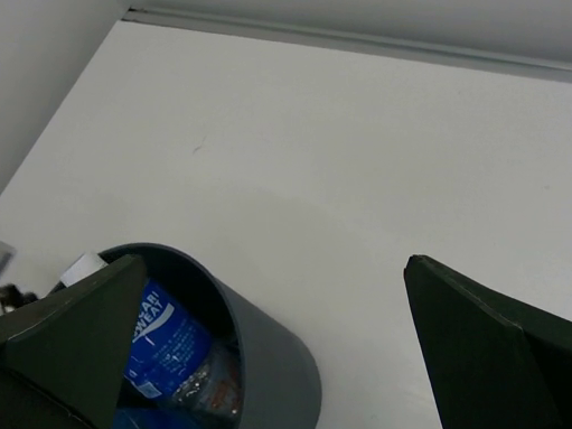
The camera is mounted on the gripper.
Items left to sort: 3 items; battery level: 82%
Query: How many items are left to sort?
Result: There are 3 items left to sort.
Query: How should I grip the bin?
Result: Grip it by its rim and keep it upright so nothing spills out.
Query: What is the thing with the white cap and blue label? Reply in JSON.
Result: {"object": "bottle"}
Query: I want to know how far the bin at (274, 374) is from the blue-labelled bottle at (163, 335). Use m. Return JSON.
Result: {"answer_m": 0.083}
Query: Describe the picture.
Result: A dark grey bin holding a drink bottle with a blue label stands on a plain white surface, with black gripper fingers at the edges.
